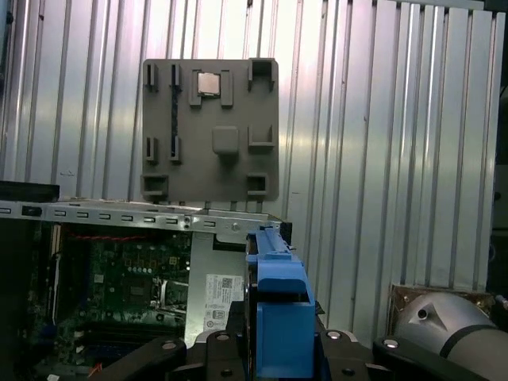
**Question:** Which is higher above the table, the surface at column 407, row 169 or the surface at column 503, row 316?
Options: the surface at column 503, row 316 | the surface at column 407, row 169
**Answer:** the surface at column 503, row 316

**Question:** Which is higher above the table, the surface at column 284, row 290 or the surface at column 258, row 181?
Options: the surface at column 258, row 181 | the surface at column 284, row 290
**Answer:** the surface at column 284, row 290

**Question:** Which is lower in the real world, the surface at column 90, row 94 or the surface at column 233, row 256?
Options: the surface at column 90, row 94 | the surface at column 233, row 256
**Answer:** the surface at column 90, row 94

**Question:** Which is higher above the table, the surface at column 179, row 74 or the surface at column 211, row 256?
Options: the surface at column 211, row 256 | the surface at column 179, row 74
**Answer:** the surface at column 211, row 256

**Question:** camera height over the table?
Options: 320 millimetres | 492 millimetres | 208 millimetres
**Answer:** 492 millimetres

